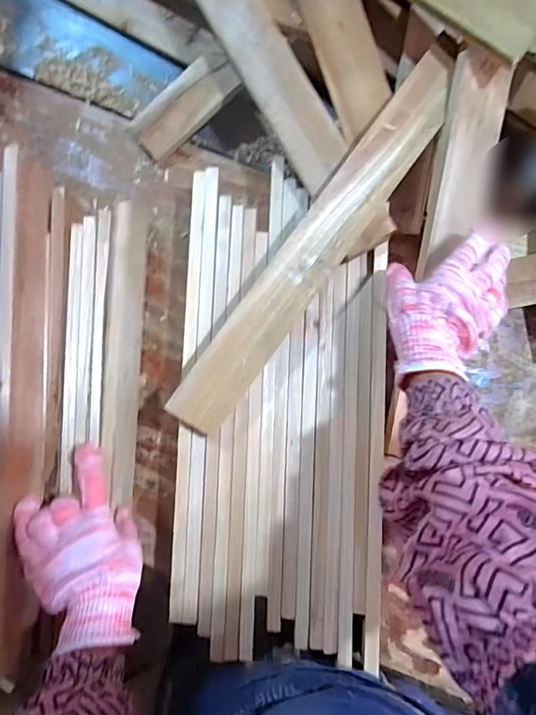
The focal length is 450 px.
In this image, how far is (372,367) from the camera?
0.50 m

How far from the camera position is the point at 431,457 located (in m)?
0.34

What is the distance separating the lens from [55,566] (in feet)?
1.36

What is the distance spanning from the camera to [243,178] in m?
0.60

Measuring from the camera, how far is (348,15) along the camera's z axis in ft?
1.63

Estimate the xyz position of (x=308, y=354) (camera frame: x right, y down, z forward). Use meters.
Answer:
(0.046, -0.004, 0.507)

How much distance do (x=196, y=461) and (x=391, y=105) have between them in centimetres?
43.5

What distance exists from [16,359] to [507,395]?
561mm

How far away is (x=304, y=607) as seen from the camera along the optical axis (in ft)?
1.57

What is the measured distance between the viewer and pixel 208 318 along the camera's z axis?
513mm

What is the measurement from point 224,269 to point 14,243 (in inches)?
8.57

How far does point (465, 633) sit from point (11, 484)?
0.41m

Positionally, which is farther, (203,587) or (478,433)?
(203,587)

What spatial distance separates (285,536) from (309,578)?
0.05 m

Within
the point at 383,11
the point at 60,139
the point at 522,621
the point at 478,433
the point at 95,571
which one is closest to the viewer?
the point at 522,621

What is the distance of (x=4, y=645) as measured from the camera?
0.42 m

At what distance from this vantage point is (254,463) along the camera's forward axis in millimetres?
495

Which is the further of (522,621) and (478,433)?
(478,433)

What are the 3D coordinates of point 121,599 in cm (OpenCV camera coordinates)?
(-13.3, 21.9, 41.1)

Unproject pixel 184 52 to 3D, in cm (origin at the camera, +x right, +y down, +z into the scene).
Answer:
(-11.2, -40.8, 60.6)

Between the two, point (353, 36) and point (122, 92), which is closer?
point (353, 36)

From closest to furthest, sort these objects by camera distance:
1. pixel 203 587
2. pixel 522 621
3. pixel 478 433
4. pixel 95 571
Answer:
1. pixel 522 621
2. pixel 478 433
3. pixel 95 571
4. pixel 203 587

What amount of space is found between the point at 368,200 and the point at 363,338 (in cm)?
14.7
